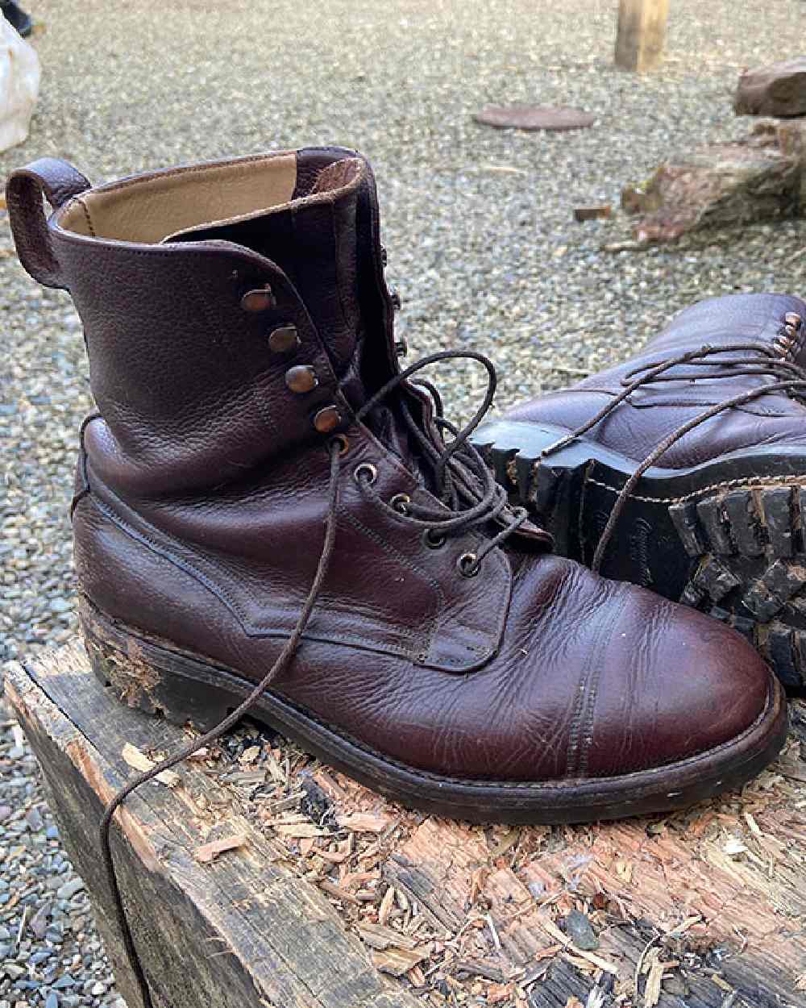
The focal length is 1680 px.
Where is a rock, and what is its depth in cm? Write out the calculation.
Pixel: (718, 189)
Opposite edges: (624, 208), (801, 168)
Span in the image = sqrt((801 - 624)**2 + (208 - 168)**2) = 181 px
True span ~ 41.9 cm
Distance = focal length * true span / span in the image = 1680 * 41.9 / 181 = 388.9 cm
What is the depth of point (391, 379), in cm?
138.9
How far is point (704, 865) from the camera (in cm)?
131.1
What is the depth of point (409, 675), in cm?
134.1
